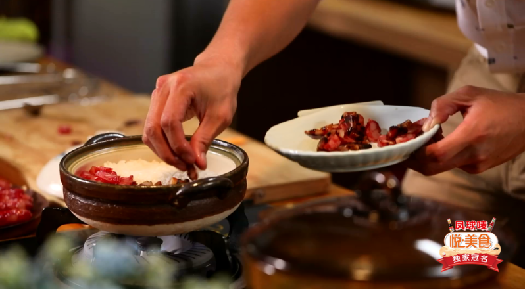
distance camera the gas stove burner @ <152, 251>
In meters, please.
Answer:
1.170 m
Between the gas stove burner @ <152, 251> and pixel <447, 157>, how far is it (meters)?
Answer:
0.385 m
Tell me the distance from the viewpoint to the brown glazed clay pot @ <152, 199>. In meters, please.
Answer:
1.110 m
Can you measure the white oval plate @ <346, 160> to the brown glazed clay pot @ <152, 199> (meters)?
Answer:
0.232 m
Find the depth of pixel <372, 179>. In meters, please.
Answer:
0.870 m
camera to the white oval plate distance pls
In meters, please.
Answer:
1.112 m
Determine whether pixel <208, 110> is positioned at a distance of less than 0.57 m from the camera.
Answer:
Nope
